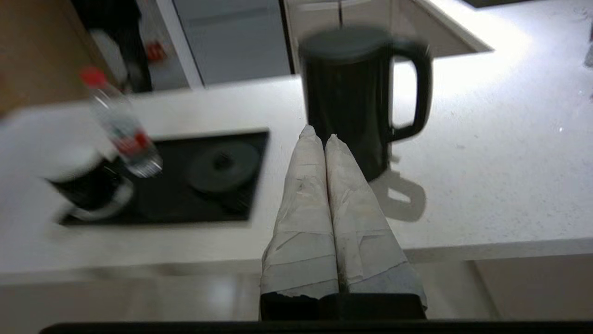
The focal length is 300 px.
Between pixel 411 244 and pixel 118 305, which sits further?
pixel 118 305

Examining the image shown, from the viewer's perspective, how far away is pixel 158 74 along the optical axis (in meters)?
3.492

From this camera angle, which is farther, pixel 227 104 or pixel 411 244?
pixel 227 104

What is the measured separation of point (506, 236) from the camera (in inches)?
15.48

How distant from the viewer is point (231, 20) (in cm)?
175.9

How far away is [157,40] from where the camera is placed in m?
3.724

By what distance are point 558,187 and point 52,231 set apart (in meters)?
0.830

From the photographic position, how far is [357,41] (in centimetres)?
37.8

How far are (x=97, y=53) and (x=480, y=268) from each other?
3312mm

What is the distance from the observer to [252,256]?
429 mm

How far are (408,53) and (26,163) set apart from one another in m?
0.870

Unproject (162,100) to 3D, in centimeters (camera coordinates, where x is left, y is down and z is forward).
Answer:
(40.3, -20.4, 88.6)

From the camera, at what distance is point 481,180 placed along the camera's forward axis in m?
0.468

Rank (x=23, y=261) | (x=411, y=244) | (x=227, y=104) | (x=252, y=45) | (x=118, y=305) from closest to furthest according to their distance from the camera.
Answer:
(x=411, y=244)
(x=23, y=261)
(x=227, y=104)
(x=118, y=305)
(x=252, y=45)

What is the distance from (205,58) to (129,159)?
152.2cm

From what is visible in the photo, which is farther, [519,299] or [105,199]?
[519,299]

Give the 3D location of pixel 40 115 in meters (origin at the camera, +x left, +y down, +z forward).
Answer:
(0.806, -0.170, 0.925)

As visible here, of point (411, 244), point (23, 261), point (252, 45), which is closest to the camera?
point (411, 244)

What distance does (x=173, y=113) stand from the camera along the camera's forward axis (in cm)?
80.6

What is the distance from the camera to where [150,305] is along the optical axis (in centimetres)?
132.1

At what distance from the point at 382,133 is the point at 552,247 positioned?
26.4cm

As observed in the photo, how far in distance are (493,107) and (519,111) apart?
0.146ft

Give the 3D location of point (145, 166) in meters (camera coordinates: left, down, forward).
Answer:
(0.308, -0.006, 0.599)
